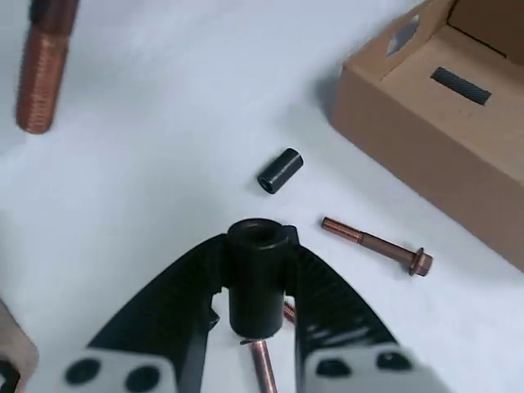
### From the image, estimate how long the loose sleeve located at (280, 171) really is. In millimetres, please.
approximately 37 mm

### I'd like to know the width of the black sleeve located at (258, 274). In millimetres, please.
approximately 22 mm

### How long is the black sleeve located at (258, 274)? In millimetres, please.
approximately 45 mm

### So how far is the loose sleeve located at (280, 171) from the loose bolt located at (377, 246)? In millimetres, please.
approximately 84 mm

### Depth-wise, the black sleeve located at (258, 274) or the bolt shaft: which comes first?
the black sleeve

